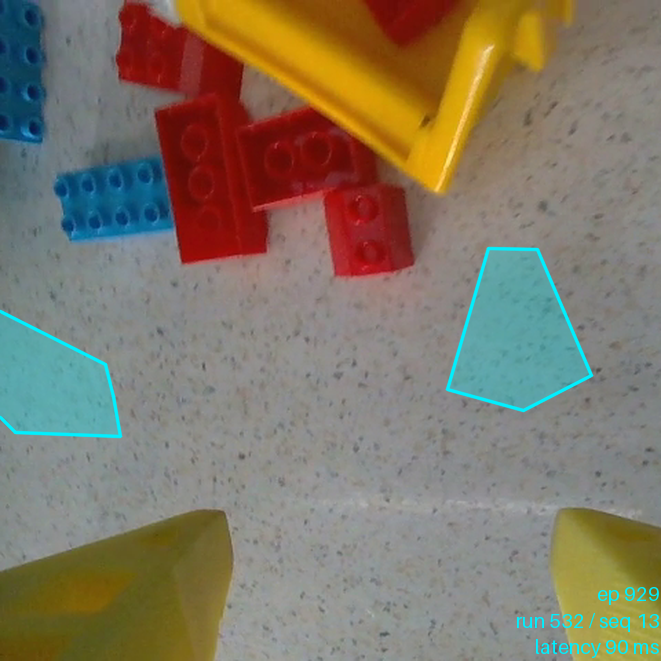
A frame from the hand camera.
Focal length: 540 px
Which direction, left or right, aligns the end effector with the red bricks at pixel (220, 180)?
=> left
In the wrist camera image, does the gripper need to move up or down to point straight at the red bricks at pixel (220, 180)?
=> up
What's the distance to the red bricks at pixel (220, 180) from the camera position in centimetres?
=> 21.6
